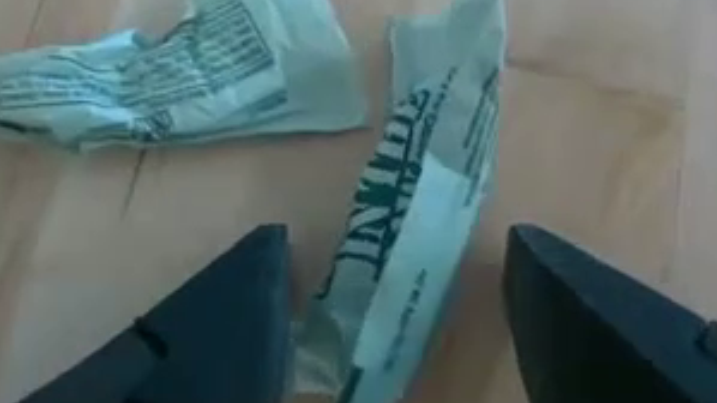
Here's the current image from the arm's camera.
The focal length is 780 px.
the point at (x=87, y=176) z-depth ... 4 inches
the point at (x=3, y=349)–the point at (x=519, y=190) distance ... 3 inches
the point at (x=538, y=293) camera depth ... 4 inches
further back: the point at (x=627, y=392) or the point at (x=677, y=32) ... the point at (x=677, y=32)
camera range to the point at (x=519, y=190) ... 4 inches
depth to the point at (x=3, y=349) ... 4 inches
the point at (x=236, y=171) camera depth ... 4 inches
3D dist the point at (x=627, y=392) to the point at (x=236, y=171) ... 2 inches
